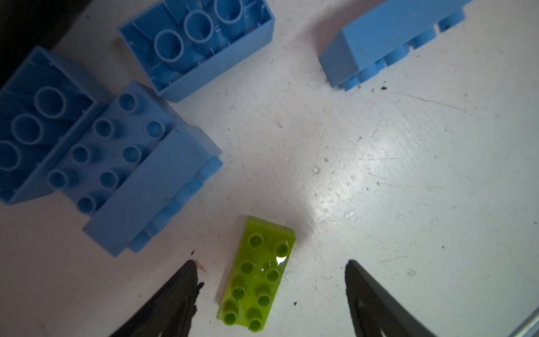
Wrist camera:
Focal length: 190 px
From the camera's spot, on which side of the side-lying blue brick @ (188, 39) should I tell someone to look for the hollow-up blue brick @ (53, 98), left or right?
Left.
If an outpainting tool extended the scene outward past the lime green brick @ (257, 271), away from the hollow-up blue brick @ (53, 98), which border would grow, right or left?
Right.
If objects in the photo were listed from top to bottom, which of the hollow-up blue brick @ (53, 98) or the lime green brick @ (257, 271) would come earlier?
The hollow-up blue brick.
